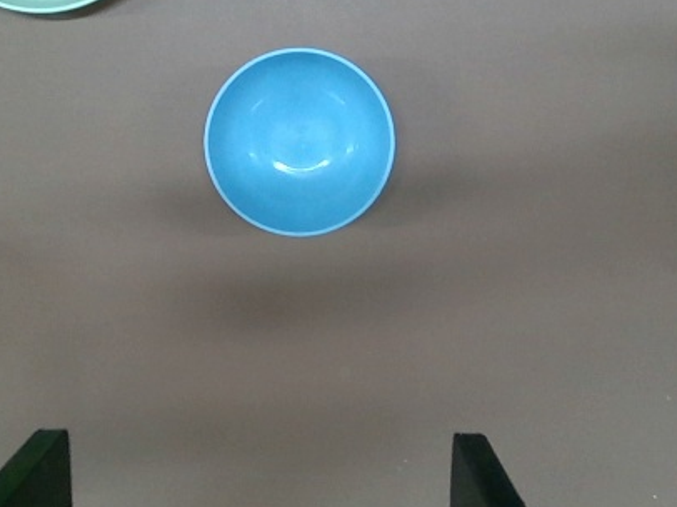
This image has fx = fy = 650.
You're looking through the wrist camera. How would you move to aim straight at the blue bowl seen at 297,132?
Answer:
0.4 cm to the right and 8.6 cm up.
how much further does the gripper need to advance to be level with the blue bowl seen at 297,132
Answer:
Roughly 33.8 cm.
